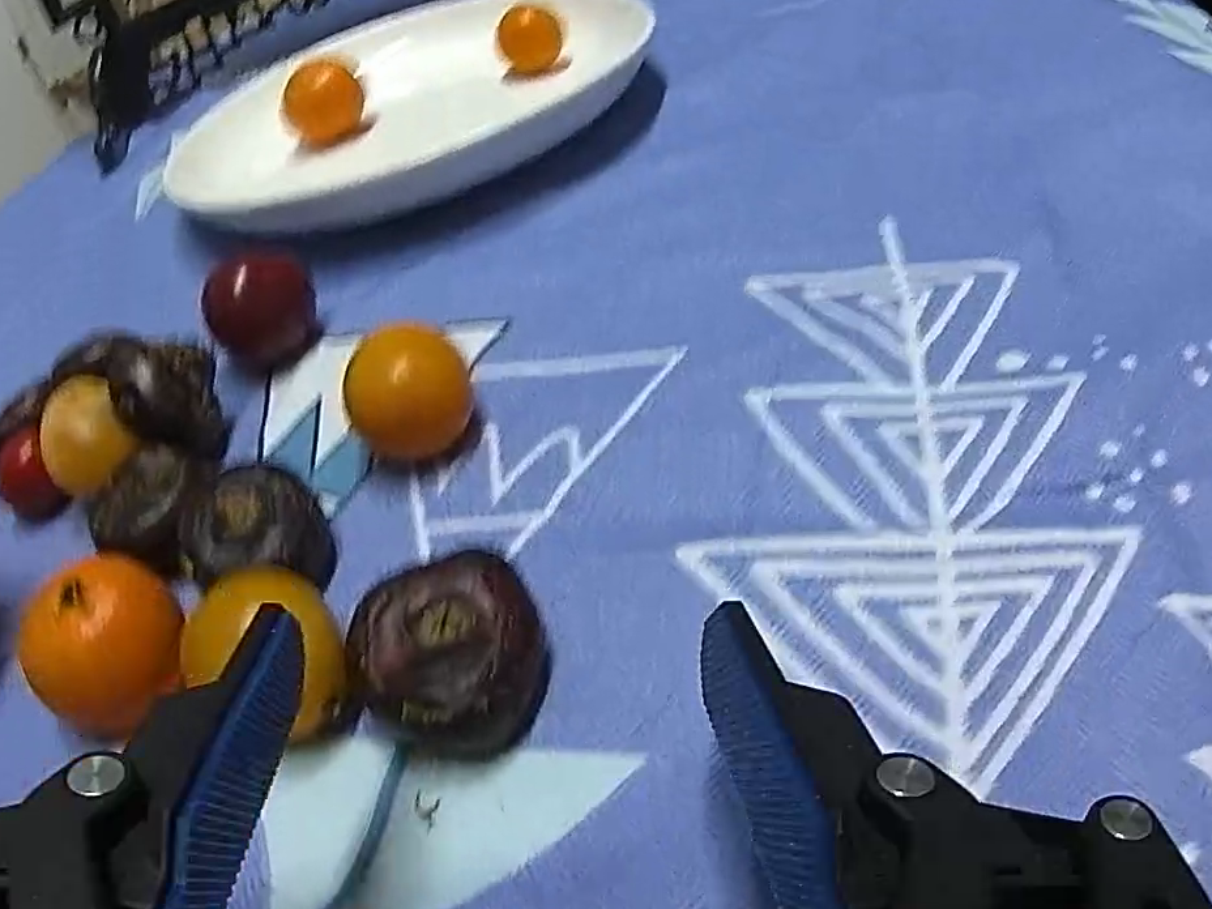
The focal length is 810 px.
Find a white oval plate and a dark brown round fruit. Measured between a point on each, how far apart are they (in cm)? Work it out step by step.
White oval plate: pixel (452, 81), depth ≈ 43.3 cm
Dark brown round fruit: pixel (446, 641), depth ≈ 15.4 cm
Gap in the image plane ≈ 23.6 cm
Depth gap = 43.3 - 15.4 = 27.9 cm
Straight-line distance = √(gap in the image plane² + depth gap²) = √(23.6² + 27.9²) = 36.5 cm
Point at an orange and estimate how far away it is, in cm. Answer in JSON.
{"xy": [97, 647], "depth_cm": 15.9}
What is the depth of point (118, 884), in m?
0.062
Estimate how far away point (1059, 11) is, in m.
0.326
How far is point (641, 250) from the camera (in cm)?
26.8
